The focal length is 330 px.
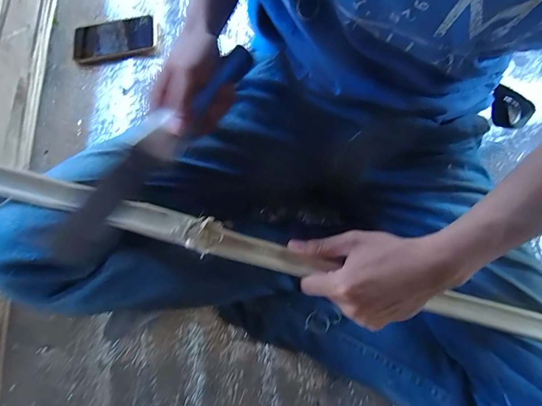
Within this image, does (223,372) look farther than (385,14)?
Yes

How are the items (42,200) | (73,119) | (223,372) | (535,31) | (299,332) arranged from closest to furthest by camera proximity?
(535,31) → (42,200) → (299,332) → (223,372) → (73,119)

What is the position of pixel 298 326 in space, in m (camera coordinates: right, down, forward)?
(0.031, 0.143, 0.395)

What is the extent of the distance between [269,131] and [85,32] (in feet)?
1.45

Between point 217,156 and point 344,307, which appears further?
point 217,156

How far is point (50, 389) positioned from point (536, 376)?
0.55 meters

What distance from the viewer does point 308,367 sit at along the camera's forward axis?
1.462 ft

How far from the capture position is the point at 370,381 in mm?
360

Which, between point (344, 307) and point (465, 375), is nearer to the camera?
point (344, 307)

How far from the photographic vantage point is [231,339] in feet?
1.50

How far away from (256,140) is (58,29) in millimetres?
473

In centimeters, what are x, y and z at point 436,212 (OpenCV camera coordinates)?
(18.7, 1.0, 38.2)

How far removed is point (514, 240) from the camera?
0.29 m

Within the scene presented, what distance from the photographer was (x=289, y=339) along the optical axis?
0.41 metres

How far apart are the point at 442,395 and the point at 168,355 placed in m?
0.32

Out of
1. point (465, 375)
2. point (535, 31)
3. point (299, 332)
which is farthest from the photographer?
point (299, 332)

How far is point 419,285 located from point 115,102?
1.705 feet

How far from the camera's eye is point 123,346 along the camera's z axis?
43.9 centimetres

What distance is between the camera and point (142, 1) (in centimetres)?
59.0

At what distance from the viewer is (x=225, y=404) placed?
1.423 feet

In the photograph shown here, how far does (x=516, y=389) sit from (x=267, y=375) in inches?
10.46

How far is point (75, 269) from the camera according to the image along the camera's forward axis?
27.8cm

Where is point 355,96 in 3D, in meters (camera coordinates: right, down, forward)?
(0.083, -0.106, 0.327)
